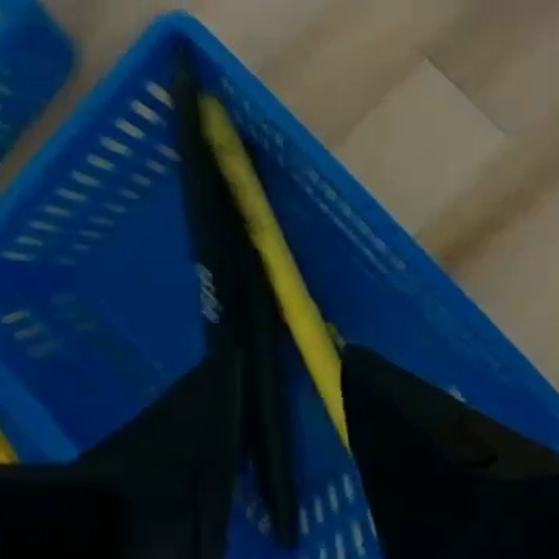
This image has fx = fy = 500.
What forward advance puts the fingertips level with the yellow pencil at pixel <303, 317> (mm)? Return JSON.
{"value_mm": 51}
